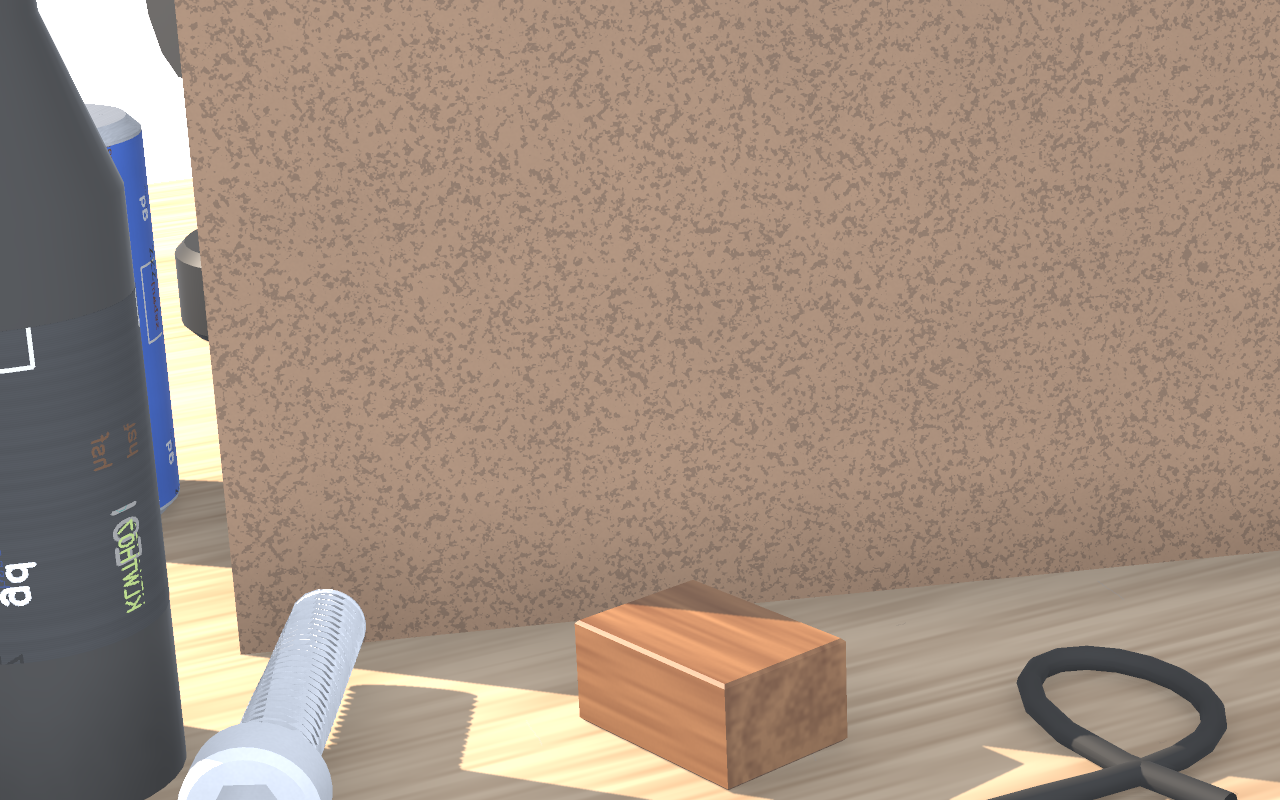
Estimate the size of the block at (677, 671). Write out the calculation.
Actual span ≈ 6.8 cm
Endpoints: (575, 631), (845, 738)
Span in the image = √((845 - 575)² + (738 - 631)²) = 290 px
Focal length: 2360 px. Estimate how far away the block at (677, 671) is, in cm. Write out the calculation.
Distance from the camera = focal length · actual span / span in the image = 2360 · 6.8 / 290 = 55.3 cm
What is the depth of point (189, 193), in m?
1.18
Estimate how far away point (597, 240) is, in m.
0.60
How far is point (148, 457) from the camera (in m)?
0.53
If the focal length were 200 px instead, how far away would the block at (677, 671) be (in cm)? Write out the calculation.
Distance from the camera = focal length · actual span / span in the image = 200 · 6.8 / 290 = 4.7 cm
